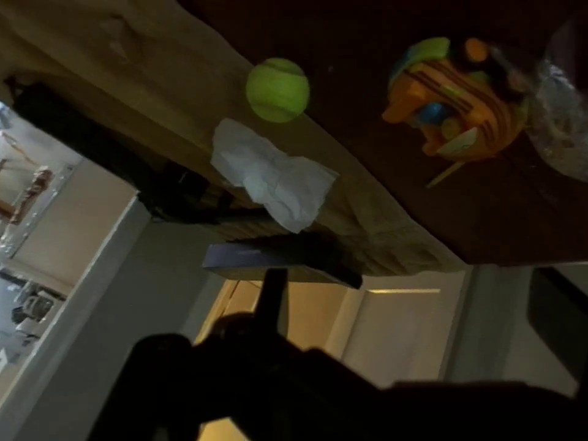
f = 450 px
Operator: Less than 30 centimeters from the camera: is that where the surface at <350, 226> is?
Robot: Nope
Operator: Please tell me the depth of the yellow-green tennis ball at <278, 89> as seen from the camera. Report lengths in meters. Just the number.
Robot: 0.430
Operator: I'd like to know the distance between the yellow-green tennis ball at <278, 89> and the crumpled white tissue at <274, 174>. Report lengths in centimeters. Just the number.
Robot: 18.0
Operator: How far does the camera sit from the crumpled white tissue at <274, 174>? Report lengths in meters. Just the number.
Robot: 0.598
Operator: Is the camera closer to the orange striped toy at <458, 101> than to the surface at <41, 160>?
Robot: Yep
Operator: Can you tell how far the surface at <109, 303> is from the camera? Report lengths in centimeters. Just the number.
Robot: 186.2
